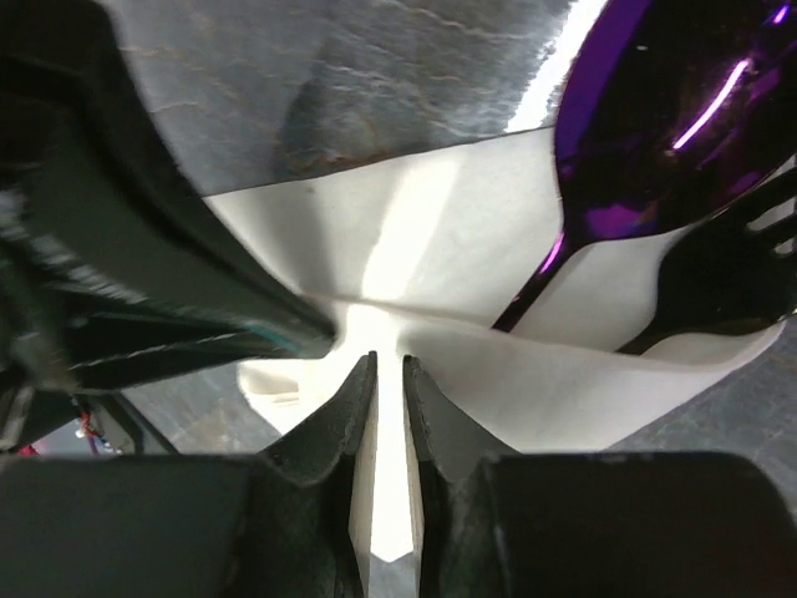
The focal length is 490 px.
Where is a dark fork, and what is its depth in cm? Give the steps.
Pixel: (735, 268)
Edges: (690, 231), (754, 332)
Size in the image = √((754 - 690)² + (332 - 231)²) = 120 px
Physical size ≈ 2.4 cm
Depth = focal length · physical size / size in the image = 490 · 2.4 / 120 = 9.8 cm
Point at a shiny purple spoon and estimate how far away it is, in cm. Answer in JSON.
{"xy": [648, 125], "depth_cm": 9.4}
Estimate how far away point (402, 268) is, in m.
0.150
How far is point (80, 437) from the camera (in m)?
0.537
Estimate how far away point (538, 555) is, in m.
0.030
